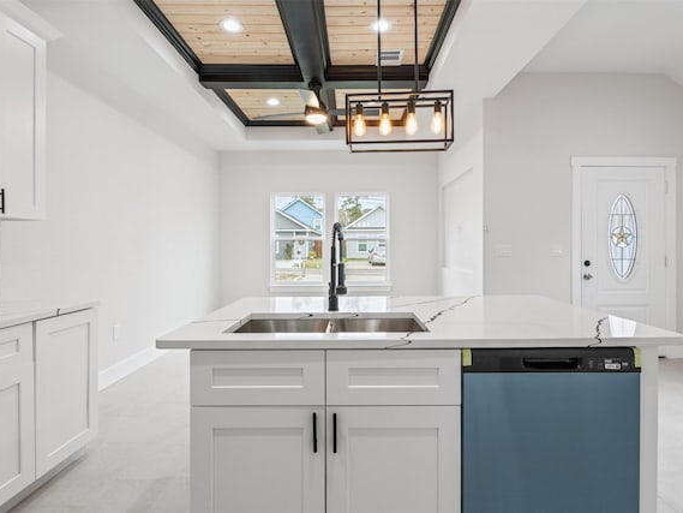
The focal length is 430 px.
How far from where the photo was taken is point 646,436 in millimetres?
1374

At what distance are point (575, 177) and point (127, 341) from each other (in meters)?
4.72

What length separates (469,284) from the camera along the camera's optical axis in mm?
4926

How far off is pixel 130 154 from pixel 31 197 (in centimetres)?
196

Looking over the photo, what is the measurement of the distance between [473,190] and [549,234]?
95 cm

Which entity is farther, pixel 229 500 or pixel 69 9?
pixel 69 9

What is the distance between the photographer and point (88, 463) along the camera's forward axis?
7.88 ft

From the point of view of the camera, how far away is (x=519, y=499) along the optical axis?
1385 millimetres

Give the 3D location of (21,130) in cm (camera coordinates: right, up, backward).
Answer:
(-164, 65, -226)

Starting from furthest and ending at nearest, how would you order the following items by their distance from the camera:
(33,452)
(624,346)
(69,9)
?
(69,9)
(33,452)
(624,346)

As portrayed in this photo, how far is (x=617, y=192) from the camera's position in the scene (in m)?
4.37

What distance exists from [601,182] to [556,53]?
4.56ft

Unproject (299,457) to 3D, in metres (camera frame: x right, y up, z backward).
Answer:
(-0.14, -0.66, -1.41)

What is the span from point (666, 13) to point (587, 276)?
7.87ft

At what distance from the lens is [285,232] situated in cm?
688

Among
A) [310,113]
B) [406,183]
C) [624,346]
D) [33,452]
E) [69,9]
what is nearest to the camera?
[624,346]

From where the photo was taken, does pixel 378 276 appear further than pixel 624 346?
Yes

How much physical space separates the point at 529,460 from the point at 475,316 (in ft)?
1.91

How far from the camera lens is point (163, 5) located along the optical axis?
10.2 ft

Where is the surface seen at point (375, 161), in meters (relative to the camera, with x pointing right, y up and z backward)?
(0.53, 1.49, -6.69)

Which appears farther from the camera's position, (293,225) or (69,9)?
(293,225)

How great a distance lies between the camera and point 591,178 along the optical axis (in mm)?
4343

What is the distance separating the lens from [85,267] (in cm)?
349
